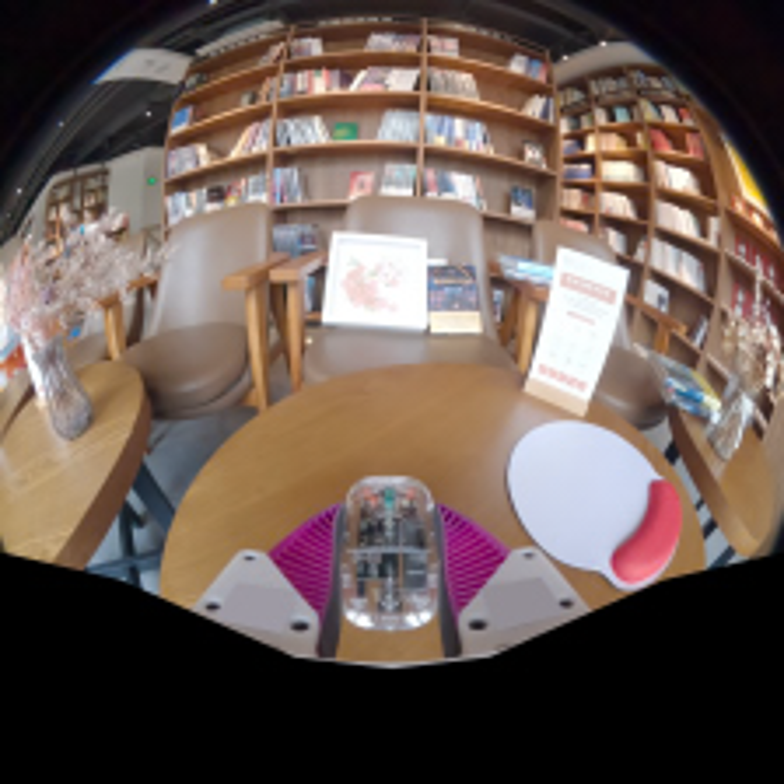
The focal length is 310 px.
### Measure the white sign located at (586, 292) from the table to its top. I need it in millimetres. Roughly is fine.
It's 207mm tall.

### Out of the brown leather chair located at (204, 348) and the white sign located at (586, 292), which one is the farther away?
The brown leather chair is farther.

